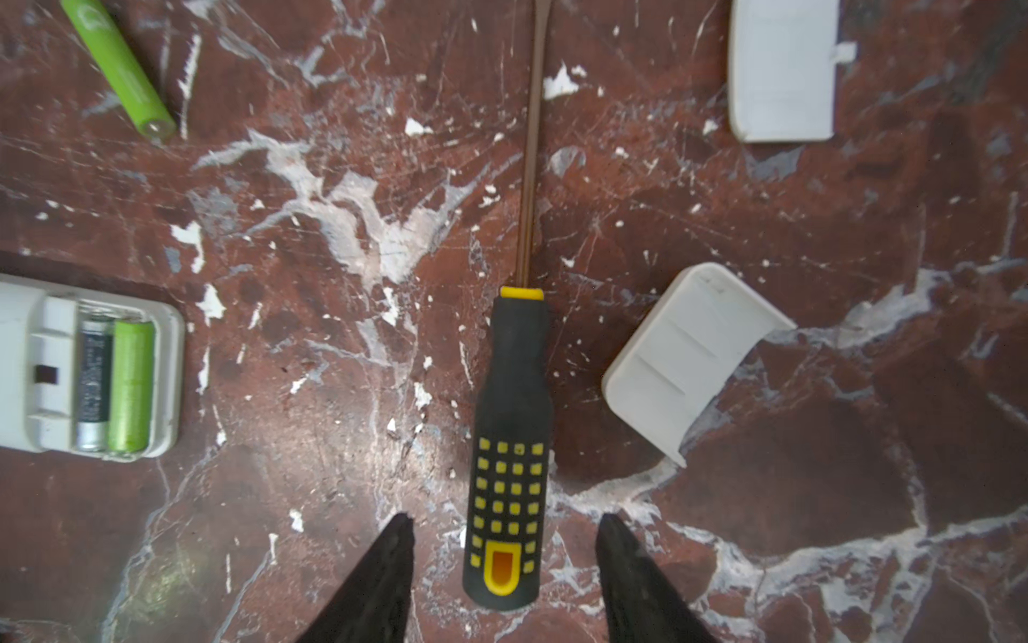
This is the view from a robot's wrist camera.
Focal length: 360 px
**Question:** Tell me the distance from the viewpoint to the yellow-black screwdriver. Answer in inches. Roughly is fine. Number only.
**Answer:** 4

**Question:** What's the range from the camera to the lime-green battery in inches? Roughly is fine. Number only.
**Answer:** 5

**Question:** What does the lime-green battery measure lengthwise in inches? Roughly is fine. Number only.
**Answer:** 2

